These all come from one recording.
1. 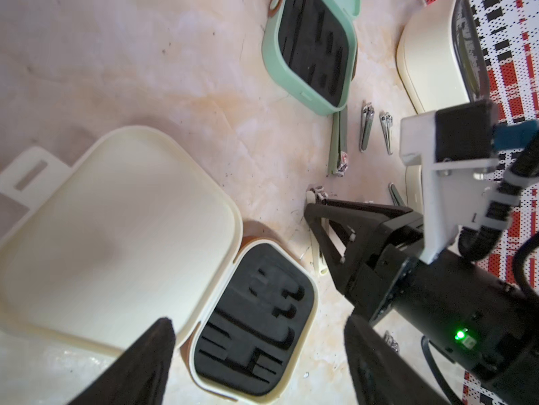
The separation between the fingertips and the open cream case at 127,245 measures 9.8 centimetres.
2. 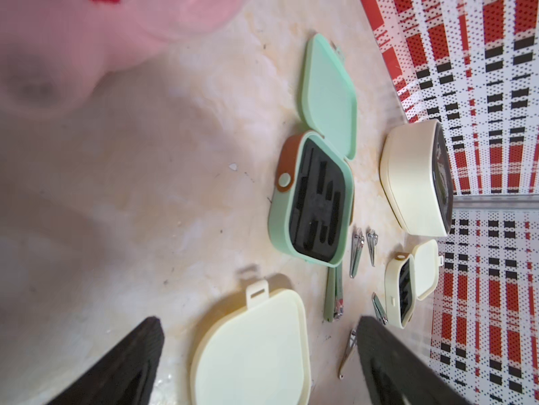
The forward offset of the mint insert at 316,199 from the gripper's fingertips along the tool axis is 13.7 centimetres.
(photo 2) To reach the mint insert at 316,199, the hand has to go right.
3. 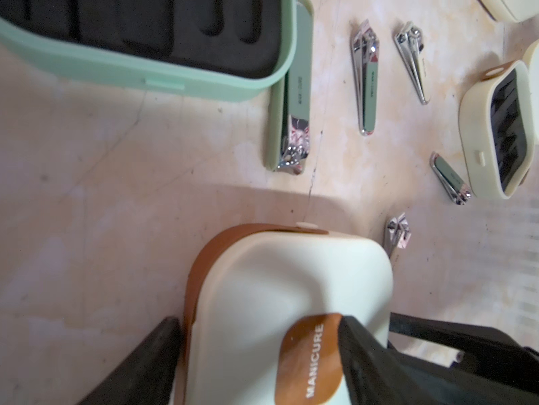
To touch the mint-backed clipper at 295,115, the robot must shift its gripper 1.8 centimetres to the right, 7.3 centimetres up and 5.0 centimetres forward.
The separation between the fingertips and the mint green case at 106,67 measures 10.4 centimetres.
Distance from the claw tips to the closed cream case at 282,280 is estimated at 2.4 centimetres.
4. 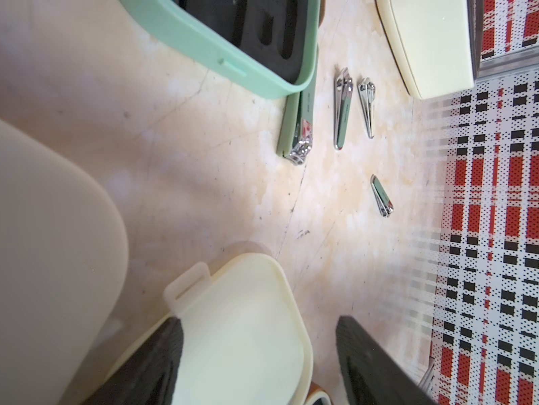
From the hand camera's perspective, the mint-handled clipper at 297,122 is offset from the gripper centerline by 6.5 centimetres up.
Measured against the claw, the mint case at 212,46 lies left.
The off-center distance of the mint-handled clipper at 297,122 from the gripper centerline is 2.5 centimetres to the right.
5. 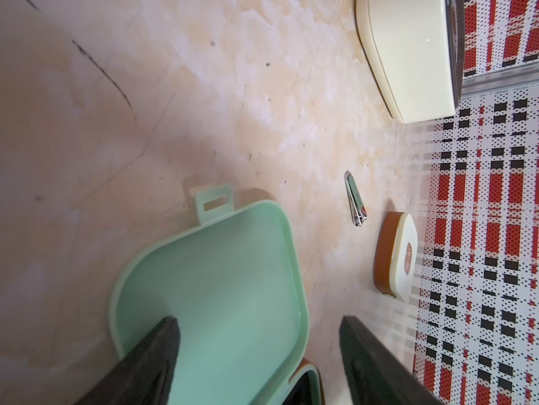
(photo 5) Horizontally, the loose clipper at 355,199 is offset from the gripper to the right.
